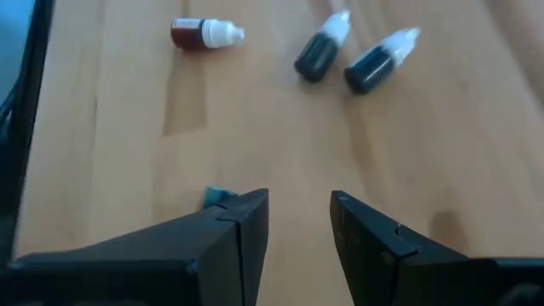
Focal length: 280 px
Which direction, left or right, would you tug the white cap at column 399, row 43 to get it nearer the middle of the image? -> left
From the middle of the image, which direction, left or right, should a sideways sweep go so that it meets the bottle at column 371, row 69 on its way to the border? -> right
From the camera's view, if a tape measure were pulled out from the white cap at column 399, row 43 to reach the gripper, which way would it extend, right or left? -> left
